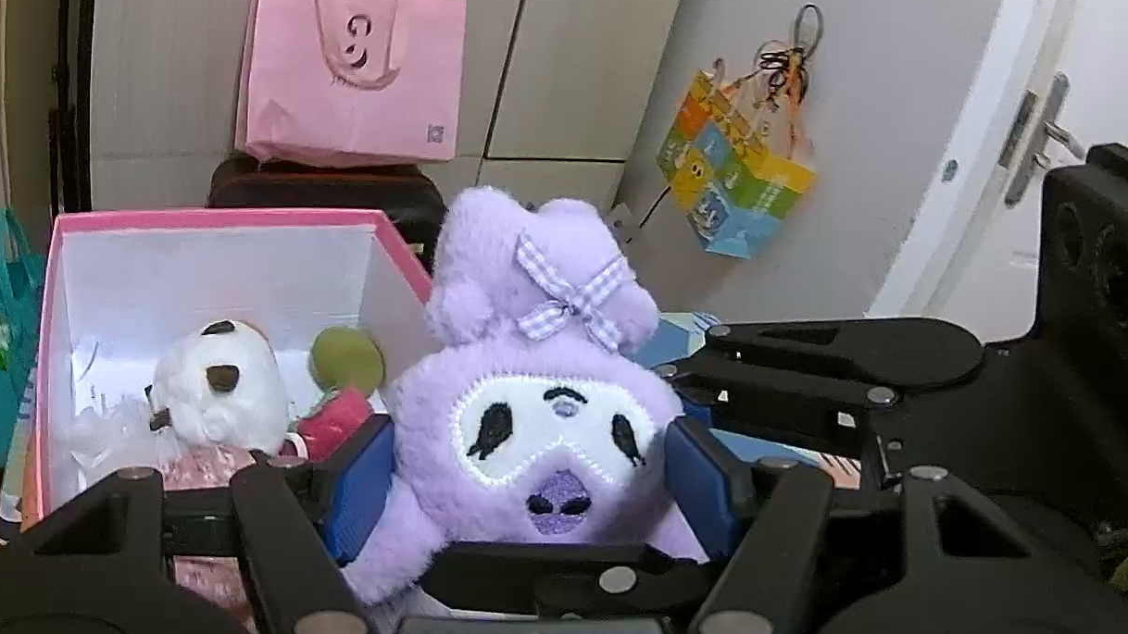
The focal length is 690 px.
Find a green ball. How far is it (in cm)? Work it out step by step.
Pixel: (343, 356)
Endpoints: (309, 358), (385, 363)
Size in pixels = sqrt((385 - 309)^2 + (363 - 358)^2) = 76 px
Actual size ≈ 4.9 cm
Distance = focal length * actual size / size in pixels = 690 * 4.9 / 76 = 44.5 cm
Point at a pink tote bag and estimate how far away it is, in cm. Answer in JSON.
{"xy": [355, 76], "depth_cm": 92.8}
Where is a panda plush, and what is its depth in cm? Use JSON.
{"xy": [224, 383], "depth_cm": 31.0}
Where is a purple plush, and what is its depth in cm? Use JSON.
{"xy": [539, 410], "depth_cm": 14.7}
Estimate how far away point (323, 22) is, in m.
0.90
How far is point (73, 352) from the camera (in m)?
0.36
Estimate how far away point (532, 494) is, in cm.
14.2
